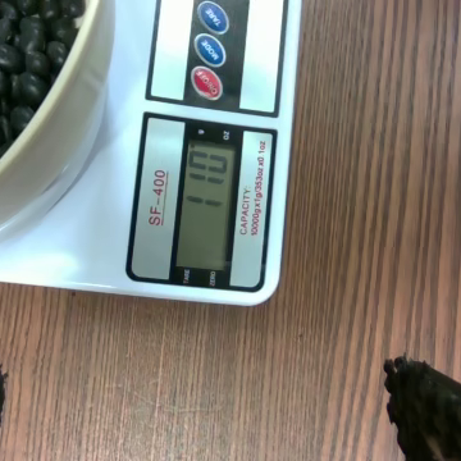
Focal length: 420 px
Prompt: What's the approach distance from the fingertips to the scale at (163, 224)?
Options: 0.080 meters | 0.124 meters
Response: 0.080 meters

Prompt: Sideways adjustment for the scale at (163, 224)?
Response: 0.017 meters to the left

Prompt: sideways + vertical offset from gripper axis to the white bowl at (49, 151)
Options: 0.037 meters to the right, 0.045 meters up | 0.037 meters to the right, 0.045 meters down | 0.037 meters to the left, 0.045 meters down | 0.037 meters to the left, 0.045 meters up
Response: 0.037 meters to the left, 0.045 meters up

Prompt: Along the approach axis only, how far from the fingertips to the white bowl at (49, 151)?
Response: 0.028 meters

